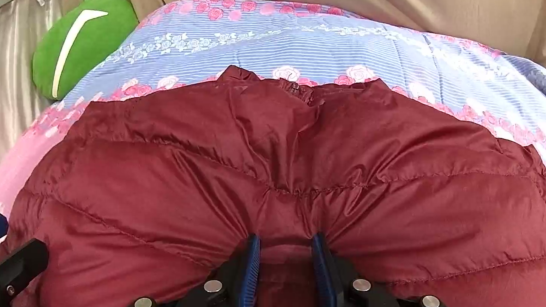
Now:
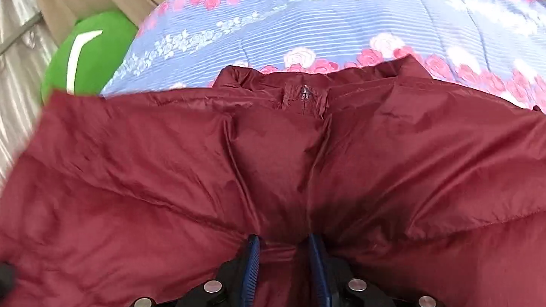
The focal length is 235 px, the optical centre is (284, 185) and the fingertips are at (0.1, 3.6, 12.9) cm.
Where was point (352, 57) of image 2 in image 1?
[330, 79]
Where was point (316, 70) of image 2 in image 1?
[300, 83]
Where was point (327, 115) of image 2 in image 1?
[313, 101]
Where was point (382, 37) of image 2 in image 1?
[357, 67]
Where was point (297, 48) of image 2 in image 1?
[285, 66]
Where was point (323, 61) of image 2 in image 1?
[305, 79]
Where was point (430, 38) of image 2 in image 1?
[396, 74]
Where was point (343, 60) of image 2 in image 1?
[322, 81]
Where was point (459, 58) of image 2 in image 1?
[418, 92]
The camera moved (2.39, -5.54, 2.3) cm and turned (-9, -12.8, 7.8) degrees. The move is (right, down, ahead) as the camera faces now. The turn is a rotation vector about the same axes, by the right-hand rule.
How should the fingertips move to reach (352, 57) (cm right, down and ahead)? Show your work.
Same point in image 1: (330, 79)
Lens distortion: too large to triangulate
Depth ≈ 22.3 cm
Right of the camera ≈ 7.5 cm
Down from the camera ≈ -14.2 cm
Offset = (right, down, depth) - fingertips = (7.5, -14.2, 22.3) - (0.1, 3.6, 12.9) = (7.4, -17.8, 9.4) cm
Between the fingers? no
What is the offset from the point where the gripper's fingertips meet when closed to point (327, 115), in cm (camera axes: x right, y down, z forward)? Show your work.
Same point in image 1: (313, 101)
Lens distortion: small
Corrected for the turn = (313, 101) rotated by (9, 12.8, -7.8) degrees = (357, 43)
Disparity in y = 43 - 115 = -72 px
Pixels from centre = 43 - 185 = -142 px
Depth = (focal length · move down - pixels from centre · move ahead) / disparity = (235 · (-5.54) - (-142) · 2.3) / (-72) = (-1301.9 - (-326.6)) / (-72) = -975.3 / (-72) = 13.5 cm
Right of the camera ≈ 2.6 cm
Down from the camera ≈ -4.3 cm
Offset = (right, down, depth) - fingertips = (2.6, -4.3, 13.5) - (0.1, 3.6, 12.9) = (2.5, -7.9, 0.6) cm
Between the fingers? no
